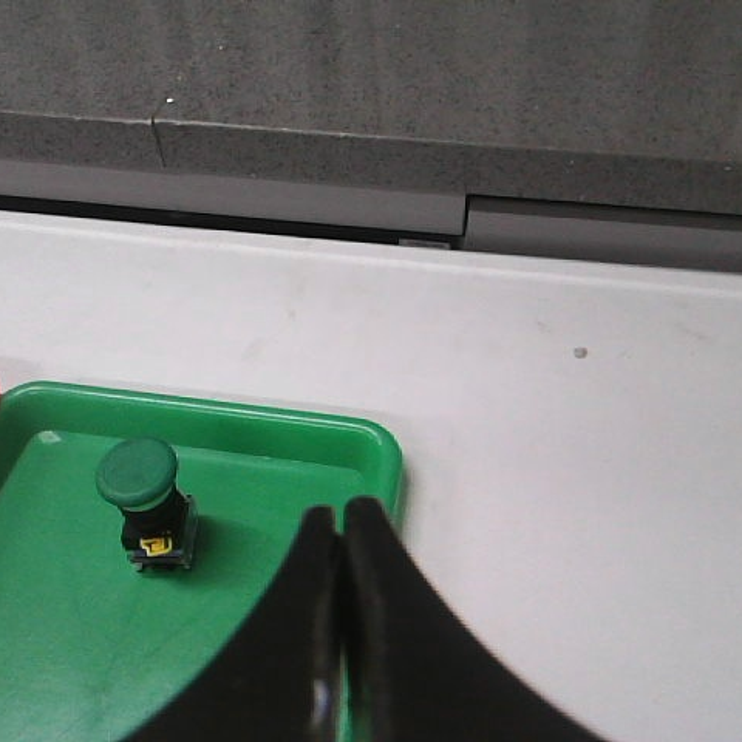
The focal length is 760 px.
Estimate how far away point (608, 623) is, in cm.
38.3
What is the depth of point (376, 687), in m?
0.069
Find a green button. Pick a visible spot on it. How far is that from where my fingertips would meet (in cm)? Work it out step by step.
Where the fingertips would meet: pixel (354, 562), depth ≈ 11.7 cm
Green button: pixel (135, 475), depth ≈ 35.9 cm
Ahead = object depth − fingertip depth = 35.9 − 11.7 = 24.2 cm
Right of the fingertips ≈ -9.7 cm
Down from the fingertips ≈ 2.6 cm
Straight-line distance = √(ahead² + right² + down²) = √(24.2² + (-9.7)² + 2.6²) = 26.2 cm
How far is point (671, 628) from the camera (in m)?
0.381
